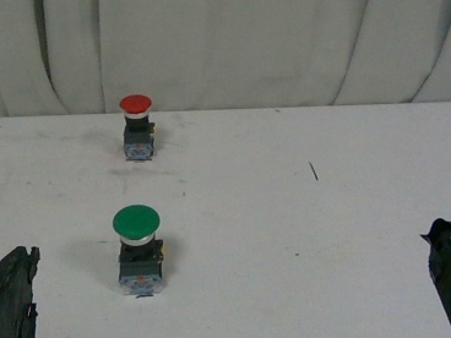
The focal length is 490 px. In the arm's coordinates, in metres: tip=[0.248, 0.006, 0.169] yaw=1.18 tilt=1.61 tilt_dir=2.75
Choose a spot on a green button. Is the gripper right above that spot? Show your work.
Green button: at (137, 250)
Spot straight below the gripper: below the picture
Error right in the picture ≈ -0.044 m
Error up in the picture ≈ 0.230 m
Picture right, in the arm's axes = (cos(yaw), sin(yaw)) = (cos(1.18), sin(1.18)) = (0.381, 0.925)
Picture up, in the arm's axes = (-sin(yaw), cos(yaw)) = (-0.925, 0.381)
Move = error right × picture right + error up × picture up = -0.044 × (0.381, 0.925) + 0.230 × (-0.925, 0.381) = (-0.230, 0.047) m
New position = tip + move = (0.248, 0.006) + (-0.230, 0.047) = (0.018, 0.053) m
Distance to move = √((-0.230)² + 0.047²) = 0.235 m
Lined up (within 0.02 m)? 0.235 ≥ 0.02, so no
